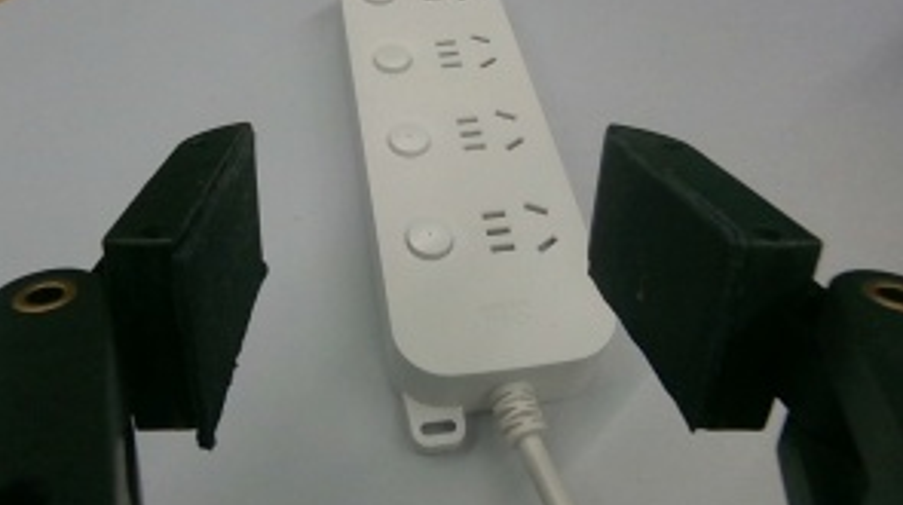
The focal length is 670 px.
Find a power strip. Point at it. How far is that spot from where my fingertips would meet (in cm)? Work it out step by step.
Where the fingertips would meet: pixel (409, 176), depth ~ 10.8 cm
Power strip: pixel (500, 313), depth ~ 19.9 cm
Forward = object depth - fingertip depth = 19.9 - 10.8 = 9.1 cm
Right of the fingertips ~ 3.1 cm
Down from the fingertips ~ 3.7 cm
Distance = sqrt(forward**2 + right**2 + down**2) = sqrt(9.1**2 + 3.1**2 + 3.7**2) = 10.3 cm
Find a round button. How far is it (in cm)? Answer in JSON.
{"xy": [427, 231], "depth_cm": 21.5}
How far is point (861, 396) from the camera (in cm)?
6.3
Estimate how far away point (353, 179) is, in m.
0.269
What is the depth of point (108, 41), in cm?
32.1
